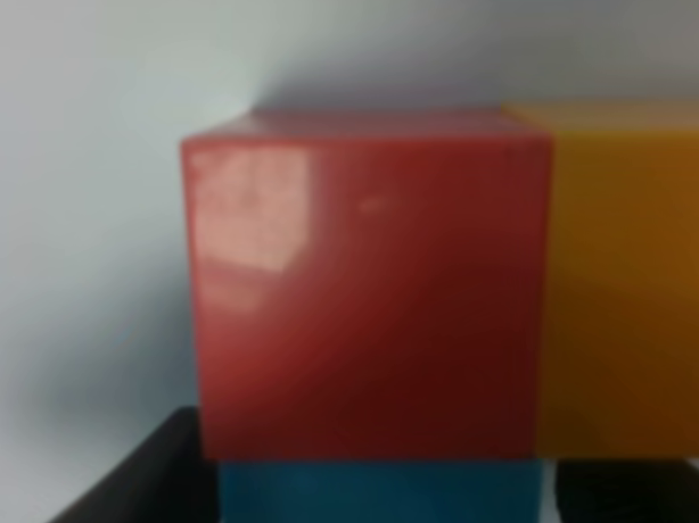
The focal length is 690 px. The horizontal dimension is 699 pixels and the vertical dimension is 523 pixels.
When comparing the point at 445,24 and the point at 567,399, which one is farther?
the point at 445,24

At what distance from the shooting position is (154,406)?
148 mm

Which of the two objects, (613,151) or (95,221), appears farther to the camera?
(95,221)

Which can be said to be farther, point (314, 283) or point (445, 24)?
point (445, 24)

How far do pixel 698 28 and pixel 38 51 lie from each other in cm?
11.7

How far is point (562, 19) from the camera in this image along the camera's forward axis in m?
0.120

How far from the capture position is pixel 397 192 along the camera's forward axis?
8.3cm

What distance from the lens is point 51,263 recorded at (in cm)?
14.0

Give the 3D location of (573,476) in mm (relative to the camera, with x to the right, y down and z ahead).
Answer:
(38, 37, 119)

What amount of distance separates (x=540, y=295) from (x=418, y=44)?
57 mm

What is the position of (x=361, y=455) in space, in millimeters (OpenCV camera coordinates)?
(2, 26, 93)

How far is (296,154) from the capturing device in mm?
82

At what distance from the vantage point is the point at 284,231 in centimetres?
8.5

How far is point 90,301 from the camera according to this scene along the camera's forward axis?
0.142 meters

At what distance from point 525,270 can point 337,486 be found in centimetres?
4.4

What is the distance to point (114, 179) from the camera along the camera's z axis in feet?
0.441

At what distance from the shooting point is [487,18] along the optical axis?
0.397 ft

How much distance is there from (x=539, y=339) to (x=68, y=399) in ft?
0.343

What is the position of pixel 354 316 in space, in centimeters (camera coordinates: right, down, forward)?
(0.1, 0.7, 8.8)

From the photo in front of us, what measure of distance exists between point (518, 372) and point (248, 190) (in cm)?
4.1

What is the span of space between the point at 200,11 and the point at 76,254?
5.4 cm
